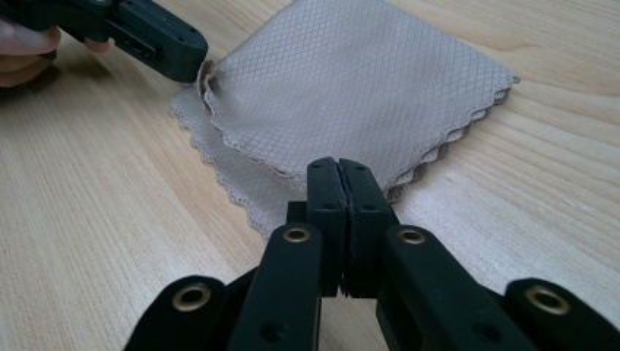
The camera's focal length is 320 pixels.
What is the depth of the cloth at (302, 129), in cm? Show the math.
True size: about 12.7 cm
Edge pixels: (224, 185), (441, 32)
Size in the image = sqrt((441 - 224)^2 + (185 - 32)^2) = 266 px
Depth = focal length * true size / size in the image = 320 * 12.7 / 266 = 15.3 cm
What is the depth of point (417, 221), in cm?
11.9
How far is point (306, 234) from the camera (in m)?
0.070
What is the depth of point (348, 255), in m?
0.078
